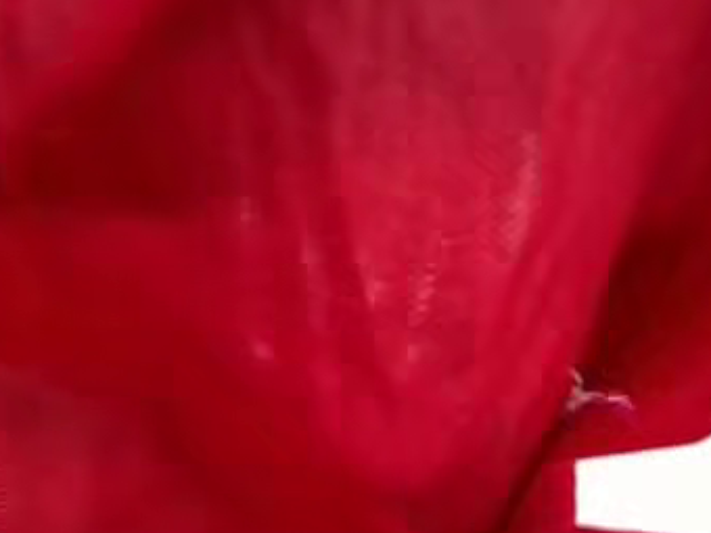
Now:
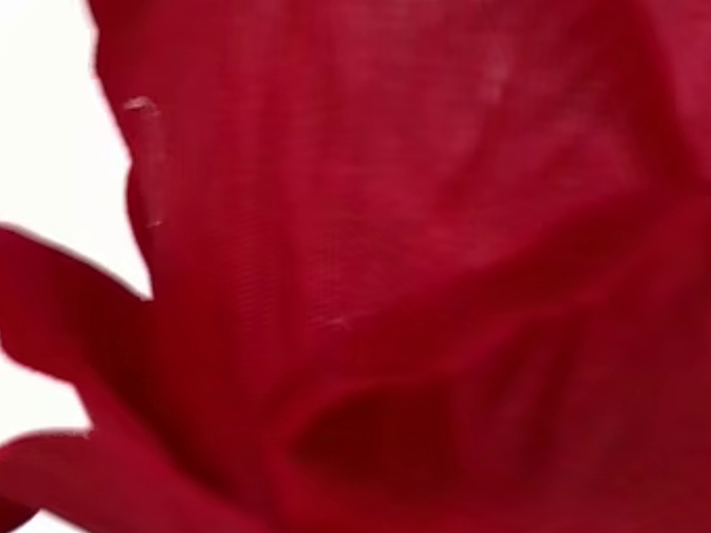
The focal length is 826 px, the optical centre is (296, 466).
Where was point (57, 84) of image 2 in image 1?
out of view
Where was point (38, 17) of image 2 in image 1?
out of view
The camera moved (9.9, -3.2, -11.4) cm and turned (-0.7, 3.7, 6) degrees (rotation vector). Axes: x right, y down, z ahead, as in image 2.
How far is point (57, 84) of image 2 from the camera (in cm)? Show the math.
Match in image 1: out of view, so can't triangulate
Depth ~ 22.1 cm
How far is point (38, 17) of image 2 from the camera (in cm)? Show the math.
Match in image 1: out of view, so can't triangulate
Depth ~ 22.1 cm
